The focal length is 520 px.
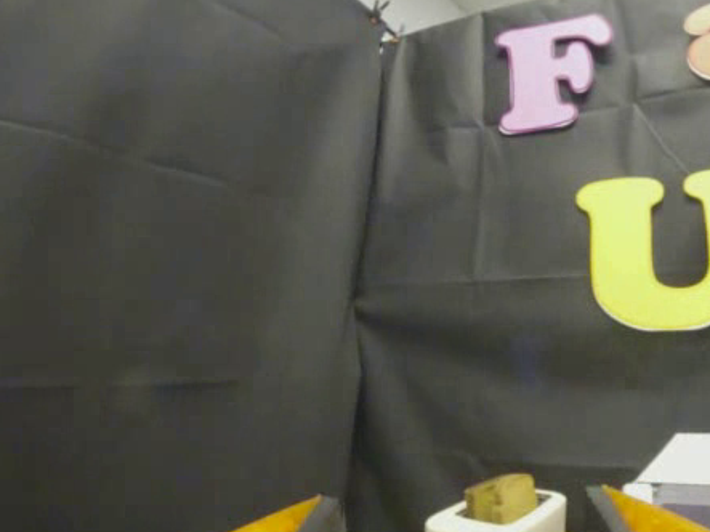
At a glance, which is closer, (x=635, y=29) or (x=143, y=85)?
(x=143, y=85)

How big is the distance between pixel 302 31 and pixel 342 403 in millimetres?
982

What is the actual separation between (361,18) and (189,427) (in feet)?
4.084

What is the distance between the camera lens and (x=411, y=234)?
3.719 feet

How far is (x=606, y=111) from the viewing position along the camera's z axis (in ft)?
3.126

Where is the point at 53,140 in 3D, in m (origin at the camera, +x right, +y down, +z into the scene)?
(-0.488, -0.220, 0.689)

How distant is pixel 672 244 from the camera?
2.624ft

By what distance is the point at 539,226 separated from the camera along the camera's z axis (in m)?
0.969

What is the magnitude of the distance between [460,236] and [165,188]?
0.607 m

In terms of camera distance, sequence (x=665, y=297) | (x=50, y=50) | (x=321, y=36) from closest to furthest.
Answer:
(x=50, y=50)
(x=665, y=297)
(x=321, y=36)

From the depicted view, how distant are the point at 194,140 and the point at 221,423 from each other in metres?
0.569

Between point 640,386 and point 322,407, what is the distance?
0.612 m

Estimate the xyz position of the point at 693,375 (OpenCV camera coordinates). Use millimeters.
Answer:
(570, 218, 718)

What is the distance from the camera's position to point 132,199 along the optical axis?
0.789m

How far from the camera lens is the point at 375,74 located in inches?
52.17

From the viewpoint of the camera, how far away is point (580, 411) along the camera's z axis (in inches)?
32.48

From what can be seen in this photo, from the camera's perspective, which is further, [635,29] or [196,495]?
[635,29]

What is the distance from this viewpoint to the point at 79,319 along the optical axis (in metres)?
0.696

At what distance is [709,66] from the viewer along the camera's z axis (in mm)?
818

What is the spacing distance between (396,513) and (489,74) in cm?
120.8

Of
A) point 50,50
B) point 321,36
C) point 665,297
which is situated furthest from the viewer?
point 321,36

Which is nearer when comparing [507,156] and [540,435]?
[540,435]

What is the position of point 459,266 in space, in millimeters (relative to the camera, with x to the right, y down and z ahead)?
(216, 2, 1048)
